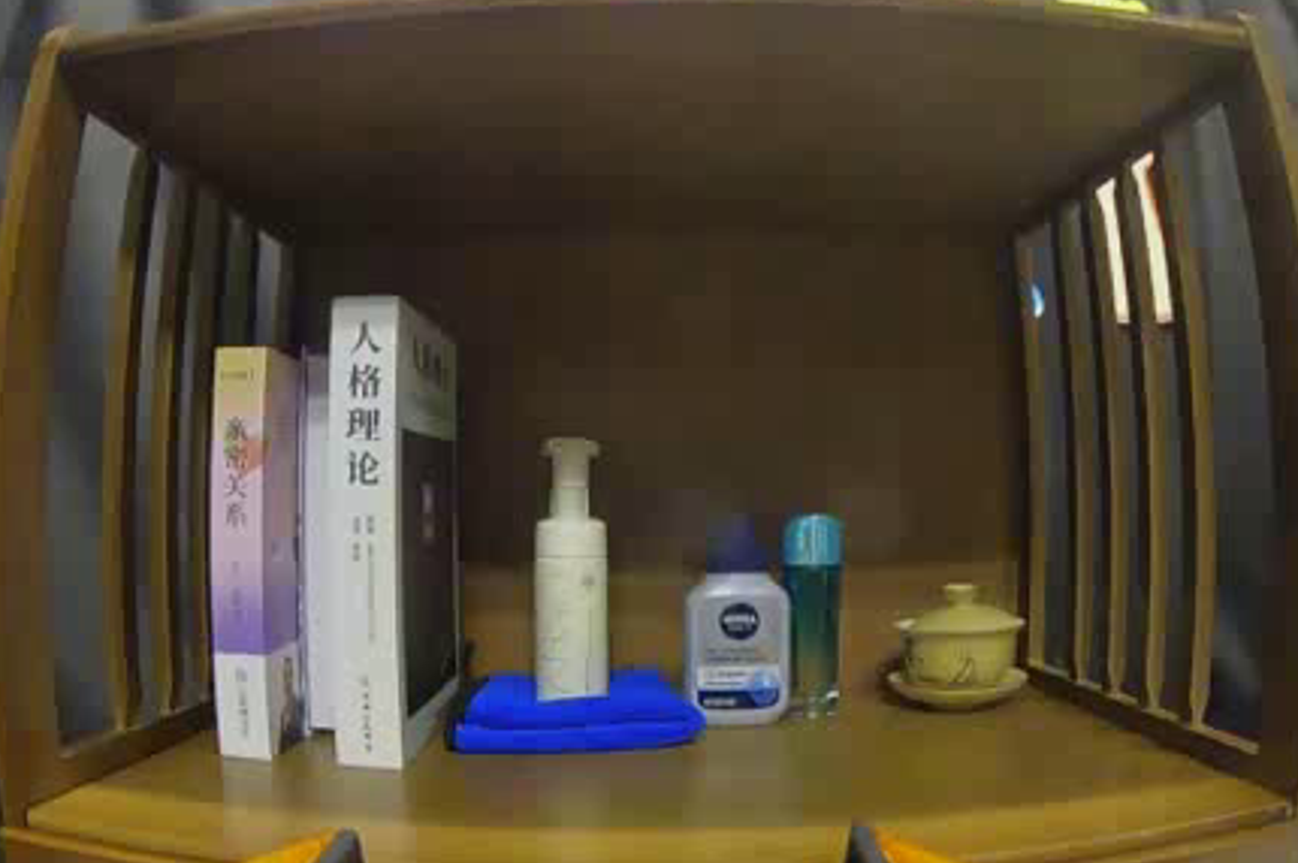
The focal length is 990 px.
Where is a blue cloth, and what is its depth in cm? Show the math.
Position in the image: (644, 713)
Opposite edges: (459, 716), (694, 706)
Apparent size = sqrt((694 - 459)^2 + (716 - 706)^2) = 235 px
Real size ≈ 12.5 cm
Depth = focal length * real size / apparent size = 990 * 12.5 / 235 = 52.7 cm
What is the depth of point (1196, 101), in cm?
41.3
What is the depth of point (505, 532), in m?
0.674
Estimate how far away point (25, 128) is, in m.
0.356
